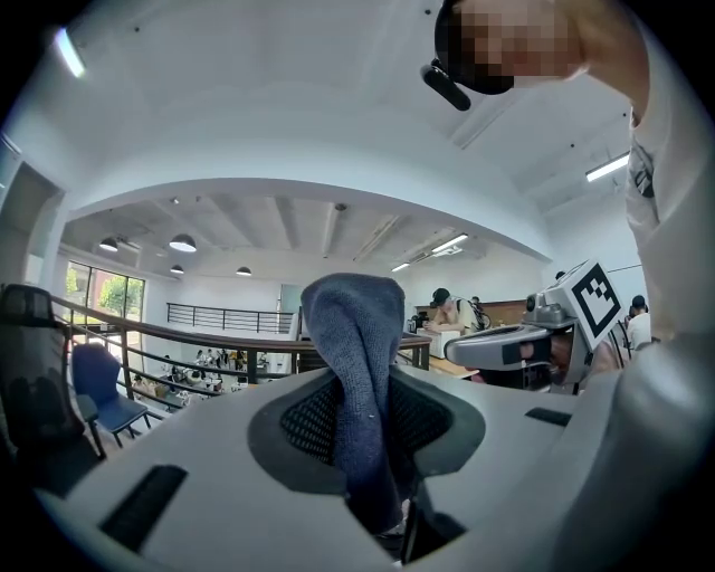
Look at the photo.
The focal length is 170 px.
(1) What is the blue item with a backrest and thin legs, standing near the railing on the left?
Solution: A chair
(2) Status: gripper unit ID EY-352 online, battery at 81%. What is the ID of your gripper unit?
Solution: The gripper unit ID is EY-352.
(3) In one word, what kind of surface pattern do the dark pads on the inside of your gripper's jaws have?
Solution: Mesh
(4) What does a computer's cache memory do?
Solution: It keeps frequently used data close at hand so the processor can get to it quickly.
(5) What's the range from the camera to point (253, 221)? In cm, please. Use a full sentence.
Solution: From where the picture was taken, point (253, 221) is about 405 cm away.
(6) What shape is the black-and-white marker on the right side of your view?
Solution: A square
(7) Out of the cloth seen at (358, 370) and point (202, 251), which is closer in? Use a full sentence.
Solution: Of the cloth seen at (358, 370) and point (202, 251), the one in front from the camera's view is the cloth seen at (358, 370).
(8) distance from camera to point (289, 133)? In cm, please. Use a full sentence.
Solution: The distance between the lens and point (289, 133) is 116 cm.
(9) Looking from the camera, how much further away is point (307, 256) than point (474, 261)? In cm, please. Use a full sentence.
Solution: Relative to point (474, 261), point (307, 256) is further back by 205 cm.
